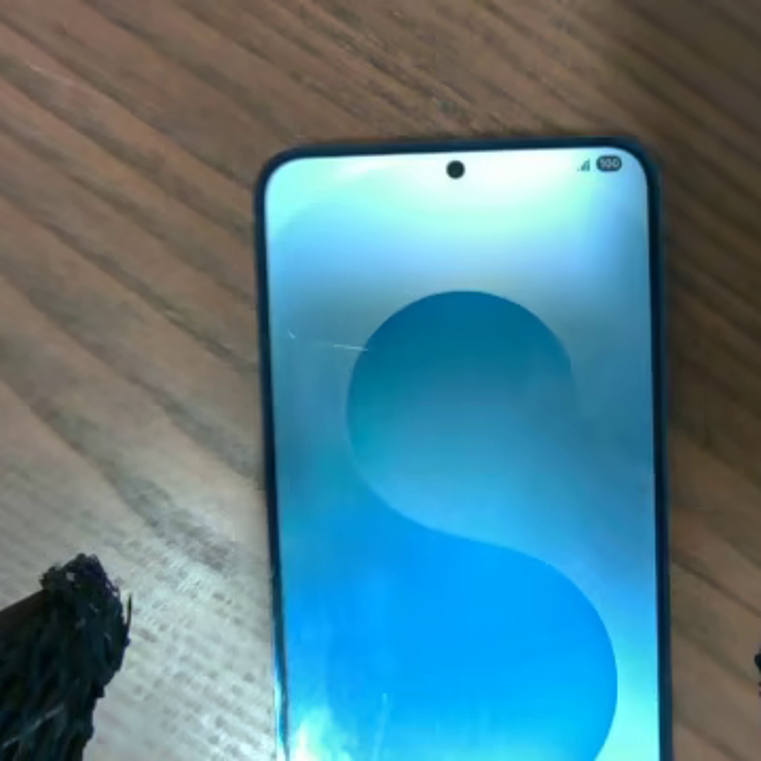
Prompt: Say whether I should move up or down, in my camera's view, to point at the phone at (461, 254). Reply in plain English.
Response: Up, as the camera sees it.

Prompt: Tell me the distance between the camera and the phone. A rough figure will do. Reply in plain English.
Response: The phone sits about 5 inches away.

